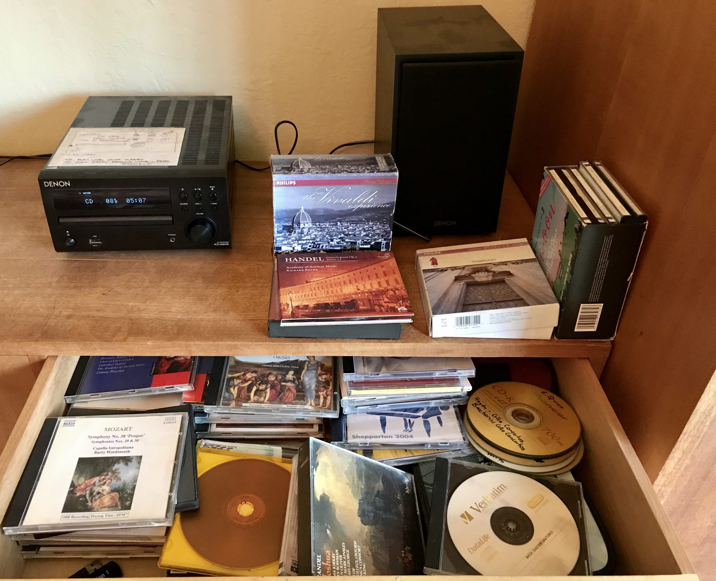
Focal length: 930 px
The verbatim disc near (512,526) lies at a distance from the hyperion cd cover near (354,516) of about 0.14 meters.
The yellow cd case near (178,537) is at a depth of 0.84 meters.
The straight-line distance between the yellow cd case near (178,537) and the clear plastic jewel case lid near (399,392) is 0.25 meters.
The philips symphonies box near (485,291) has a depth from the camera of 0.88 meters.
Going straight from the philips symphonies box near (485,291) to the cd box set near (586,246) covers 0.11 meters.
The estimated depth of the cd box set near (586,246) from the camera is 0.82 meters.
